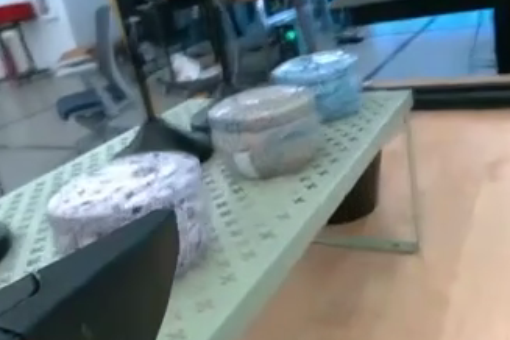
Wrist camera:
Tell me which way, left or right, the TCP should go for the round patterned tin at x=145, y=183.
left
The round patterned tin at x=145, y=183 — how far ahead of the fingertips along the approach axis, in millimeters? Just the number.
75
